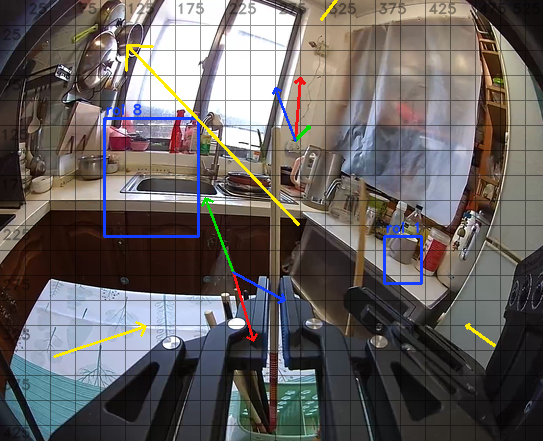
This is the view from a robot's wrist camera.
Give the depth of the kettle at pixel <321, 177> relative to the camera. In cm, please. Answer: 100.2 centimeters.
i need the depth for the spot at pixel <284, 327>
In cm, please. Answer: 8.2 centimeters.
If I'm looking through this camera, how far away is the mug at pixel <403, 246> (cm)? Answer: 62.7 centimeters.
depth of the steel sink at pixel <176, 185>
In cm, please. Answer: 91.9 centimeters.
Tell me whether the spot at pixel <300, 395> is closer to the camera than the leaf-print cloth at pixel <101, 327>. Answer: Yes.
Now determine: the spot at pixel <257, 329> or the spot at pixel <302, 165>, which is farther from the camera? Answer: The spot at pixel <302, 165>.
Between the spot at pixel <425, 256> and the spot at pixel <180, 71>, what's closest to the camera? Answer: The spot at pixel <425, 256>.
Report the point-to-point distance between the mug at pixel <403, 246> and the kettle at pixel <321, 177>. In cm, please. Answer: 52.8 centimeters.
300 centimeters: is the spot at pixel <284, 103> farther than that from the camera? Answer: No.
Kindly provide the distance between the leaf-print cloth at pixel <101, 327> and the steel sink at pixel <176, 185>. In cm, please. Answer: 76.2 centimeters.
